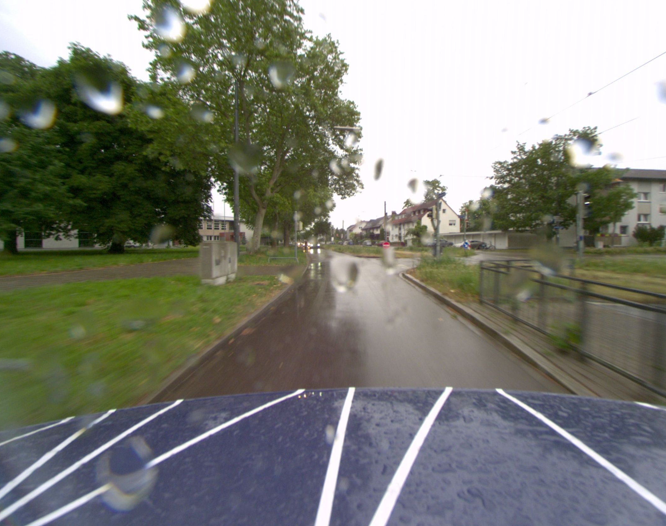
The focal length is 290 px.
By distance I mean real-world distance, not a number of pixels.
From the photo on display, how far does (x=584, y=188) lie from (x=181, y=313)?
3744 centimetres

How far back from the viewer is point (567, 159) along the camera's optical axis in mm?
27199

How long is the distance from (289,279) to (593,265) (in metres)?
14.6

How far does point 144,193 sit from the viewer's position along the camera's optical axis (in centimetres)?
2062

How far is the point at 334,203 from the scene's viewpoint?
59.6m

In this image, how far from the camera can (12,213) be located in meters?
13.6

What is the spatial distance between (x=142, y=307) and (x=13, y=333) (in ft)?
6.11

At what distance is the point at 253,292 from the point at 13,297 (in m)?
5.01

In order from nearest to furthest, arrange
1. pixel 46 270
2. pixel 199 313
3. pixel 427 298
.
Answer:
pixel 199 313 < pixel 427 298 < pixel 46 270

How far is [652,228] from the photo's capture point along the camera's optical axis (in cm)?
3093

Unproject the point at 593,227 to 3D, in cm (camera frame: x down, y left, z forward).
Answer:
(-397, -2966, 3038)

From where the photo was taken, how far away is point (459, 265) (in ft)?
39.4

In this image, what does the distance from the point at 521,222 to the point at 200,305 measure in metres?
32.6

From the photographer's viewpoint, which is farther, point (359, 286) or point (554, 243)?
point (554, 243)

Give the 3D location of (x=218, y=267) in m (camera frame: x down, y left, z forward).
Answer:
(0.12, 3.46, 9.07)

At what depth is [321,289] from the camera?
33.0 feet

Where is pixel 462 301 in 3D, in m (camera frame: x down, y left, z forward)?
(0.90, -3.07, 6.62)

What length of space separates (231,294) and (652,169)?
61160mm

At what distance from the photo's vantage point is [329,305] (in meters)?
7.67

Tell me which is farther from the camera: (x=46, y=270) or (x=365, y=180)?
(x=365, y=180)

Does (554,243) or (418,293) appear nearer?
(418,293)

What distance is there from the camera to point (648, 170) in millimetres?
38520

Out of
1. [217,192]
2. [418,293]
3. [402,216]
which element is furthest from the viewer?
[402,216]
